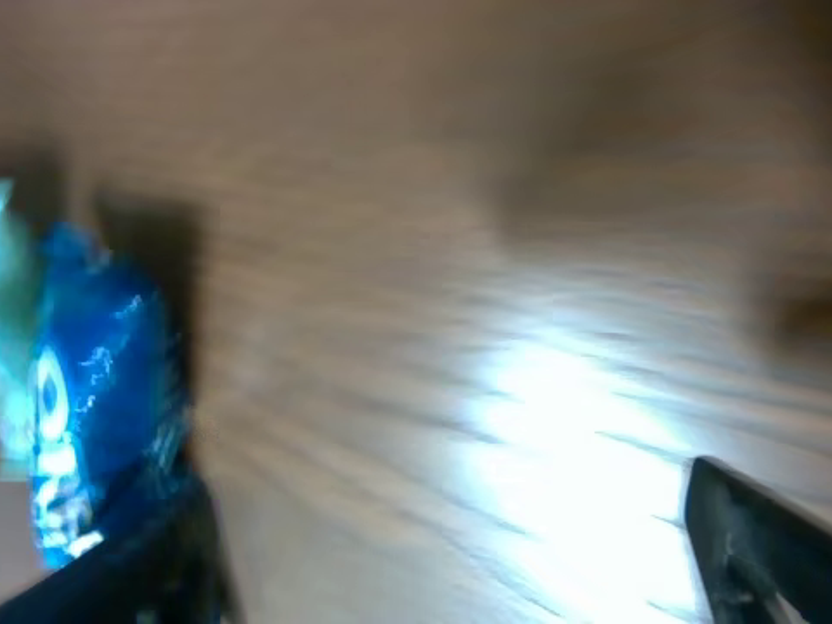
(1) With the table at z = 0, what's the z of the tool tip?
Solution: The drop is 2.0 inches.
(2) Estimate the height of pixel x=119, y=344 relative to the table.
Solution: Its height is 1.0 inches.
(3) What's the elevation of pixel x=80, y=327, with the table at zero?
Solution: Its height is 1.2 inches.
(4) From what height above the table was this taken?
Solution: It's 4.7 inches up.
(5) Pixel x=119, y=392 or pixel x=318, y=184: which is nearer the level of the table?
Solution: It's pixel x=318, y=184.
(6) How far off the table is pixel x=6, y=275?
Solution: It's 1.0 inches up.
